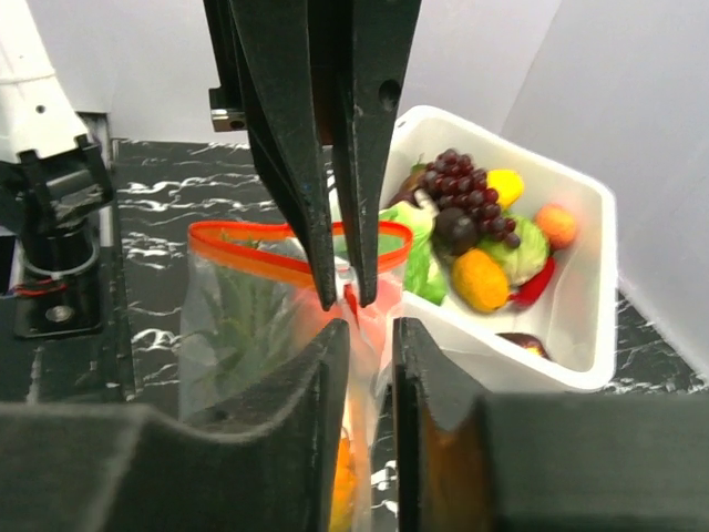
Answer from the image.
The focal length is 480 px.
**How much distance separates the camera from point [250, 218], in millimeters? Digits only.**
661

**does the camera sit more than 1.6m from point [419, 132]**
No.

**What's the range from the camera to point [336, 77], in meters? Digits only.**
0.167

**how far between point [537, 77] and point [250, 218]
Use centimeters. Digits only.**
64.0

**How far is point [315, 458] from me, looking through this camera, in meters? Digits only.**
0.072

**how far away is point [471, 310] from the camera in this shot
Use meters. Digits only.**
0.617

